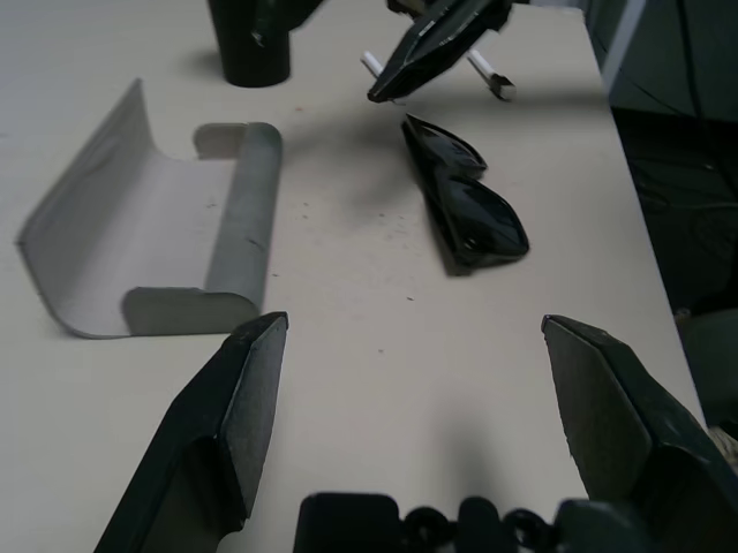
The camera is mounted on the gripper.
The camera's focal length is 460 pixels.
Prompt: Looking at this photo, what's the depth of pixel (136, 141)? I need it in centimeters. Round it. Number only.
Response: 26

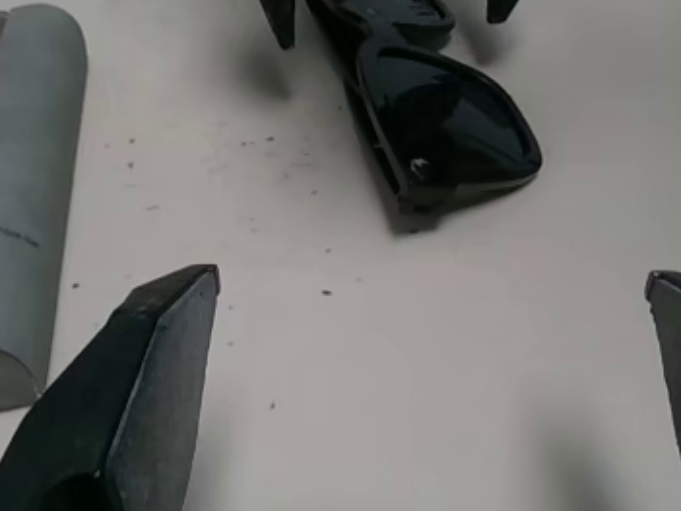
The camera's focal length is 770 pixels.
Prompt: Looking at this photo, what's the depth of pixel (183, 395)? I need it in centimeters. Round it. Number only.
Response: 11

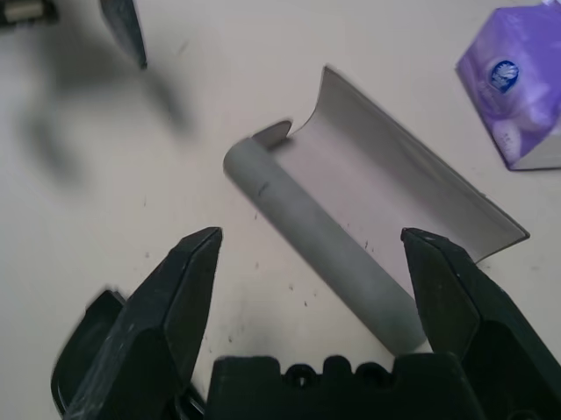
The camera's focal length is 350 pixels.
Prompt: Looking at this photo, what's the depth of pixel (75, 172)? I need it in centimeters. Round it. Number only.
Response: 21

